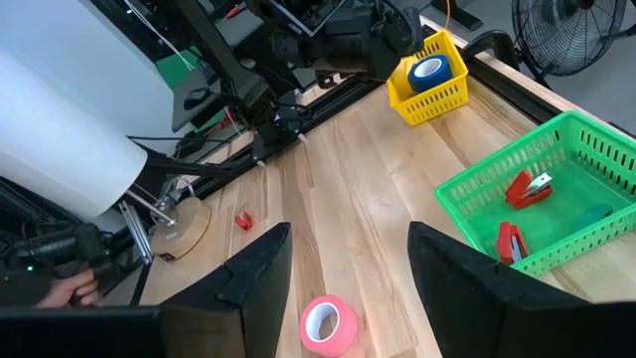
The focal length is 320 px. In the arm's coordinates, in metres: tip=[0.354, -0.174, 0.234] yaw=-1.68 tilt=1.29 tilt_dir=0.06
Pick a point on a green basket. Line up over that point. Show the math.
Green basket: pixel (572, 149)
Going straight down, the gripper lands: below the picture
Gap right in the picture ≈ 0.156 m
Gap up in the picture ≈ 0.195 m
Picture right, in the arm's axes = (cos(yaw), sin(yaw)) = (cos(-1.68), sin(-1.68)) = (-0.109, -0.994)
Picture up, in the arm's axes = (-sin(yaw), cos(yaw)) = (0.994, -0.109)
Move = gap right × picture right + gap up × picture up = 0.156 × (-0.109, -0.994) + 0.195 × (0.994, -0.109) = (0.177, -0.176) m
Goal = tip + move = (0.354, -0.174) + (0.177, -0.176) = (0.531, -0.350) m
Length of the move = √(0.177² + (-0.176)²) = 0.250 m
Lined up already (within 0.02 m)? 0.250 ≥ 0.02, so no
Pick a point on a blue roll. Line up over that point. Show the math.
Blue roll: pixel (431, 73)
Going straight down, the gripper lands: below the picture
Gap right in the picture ≈ 0.078 m
Gap up in the picture ≈ 0.394 m
Picture right, in the arm's axes = (cos(yaw), sin(yaw)) = (cos(-1.68), sin(-1.68)) = (-0.109, -0.994)
Picture up, in the arm's axes = (-sin(yaw), cos(yaw)) = (0.994, -0.109)
Move = gap right × picture right + gap up × picture up = 0.078 × (-0.109, -0.994) + 0.394 × (0.994, -0.109) = (0.383, -0.120) m
Goal = tip + move = (0.354, -0.174) + (0.383, -0.120) = (0.737, -0.294) m
Length of the move = √(0.383² + (-0.120)²) = 0.401 m
Lined up already (within 0.02 m)? 0.401 ≥ 0.02, so no
